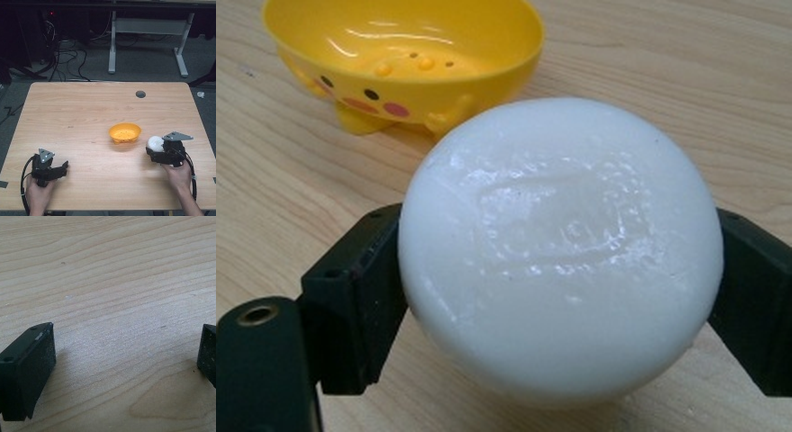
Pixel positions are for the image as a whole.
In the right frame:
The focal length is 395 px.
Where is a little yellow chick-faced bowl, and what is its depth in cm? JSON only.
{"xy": [405, 51], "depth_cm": 19.7}
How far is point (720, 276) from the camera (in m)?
0.075
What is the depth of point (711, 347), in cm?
14.1
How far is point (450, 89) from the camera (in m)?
0.141
